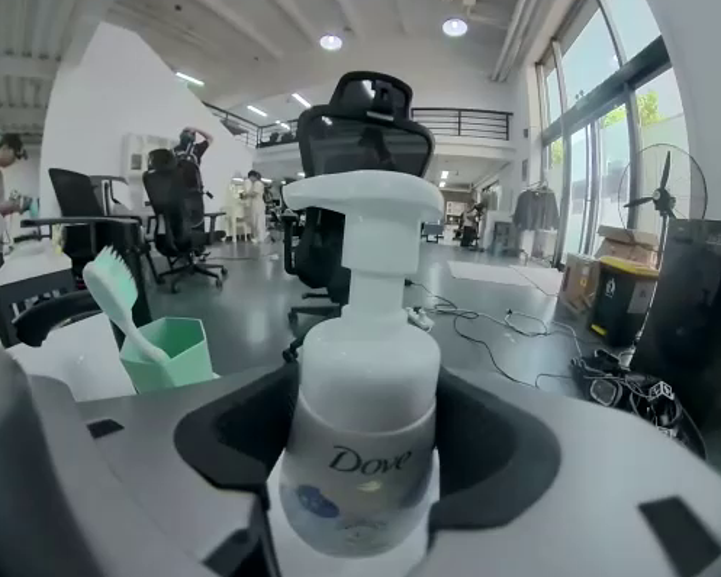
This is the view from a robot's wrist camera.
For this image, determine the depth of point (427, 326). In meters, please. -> 1.36 m
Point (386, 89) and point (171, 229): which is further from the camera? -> Point (171, 229)
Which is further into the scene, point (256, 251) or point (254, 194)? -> Point (254, 194)
